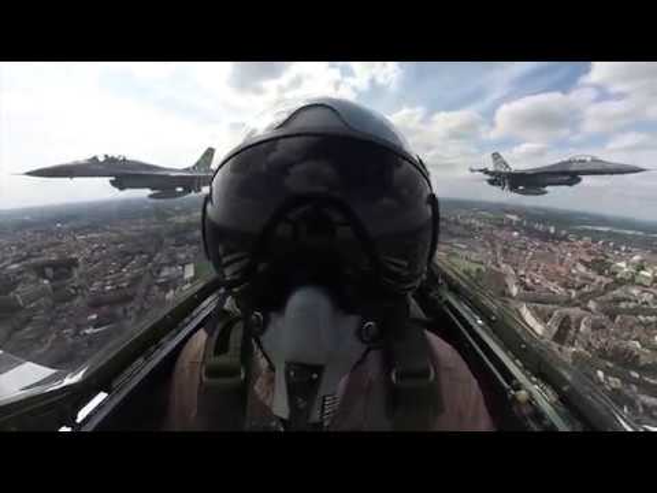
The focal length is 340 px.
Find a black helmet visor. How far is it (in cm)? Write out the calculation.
Pixel: (323, 180)
Edges: (211, 191), (430, 207)
Size in pixels = sqrt((430 - 211)^2 + (207 - 191)^2) = 220 px
True size ≈ 26.2 cm
Distance = focal length * true size / size in pixels = 340 * 26.2 / 220 = 40.5 cm
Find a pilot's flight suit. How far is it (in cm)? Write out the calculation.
Pixel: (352, 393)
Edges: (171, 390), (481, 396)
Size in pixels = sqrt((481 - 171)^2 + (396 - 390)^2) = 310 px
True size ≈ 44.6 cm
Distance = focal length * true size / size in pixels = 340 * 44.6 / 310 = 48.9 cm
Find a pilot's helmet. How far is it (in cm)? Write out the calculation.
Pixel: (323, 196)
Edges: (211, 193), (435, 201)
Size in pixels = sqrt((435 - 211)^2 + (201 - 193)^2) = 224 px
True size ≈ 26.7 cm
Distance = focal length * true size / size in pixels = 340 * 26.7 / 224 = 40.5 cm
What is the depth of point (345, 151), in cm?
40.4
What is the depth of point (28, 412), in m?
0.446
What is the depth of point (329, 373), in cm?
33.8
